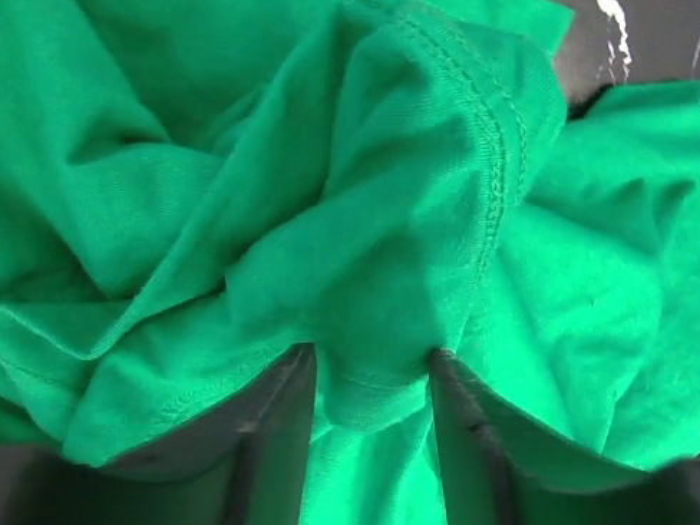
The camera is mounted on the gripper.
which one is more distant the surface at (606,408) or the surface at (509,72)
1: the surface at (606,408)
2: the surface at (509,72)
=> 1
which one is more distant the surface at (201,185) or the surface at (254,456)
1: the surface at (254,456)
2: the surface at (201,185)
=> 2
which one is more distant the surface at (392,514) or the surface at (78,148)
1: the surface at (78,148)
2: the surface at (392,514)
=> 2
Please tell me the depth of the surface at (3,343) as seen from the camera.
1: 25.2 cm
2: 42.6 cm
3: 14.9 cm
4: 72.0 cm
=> 3
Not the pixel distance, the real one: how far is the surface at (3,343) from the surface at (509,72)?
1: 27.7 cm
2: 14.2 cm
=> 2
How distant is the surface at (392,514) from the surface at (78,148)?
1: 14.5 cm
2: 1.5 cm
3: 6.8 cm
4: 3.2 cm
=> 1
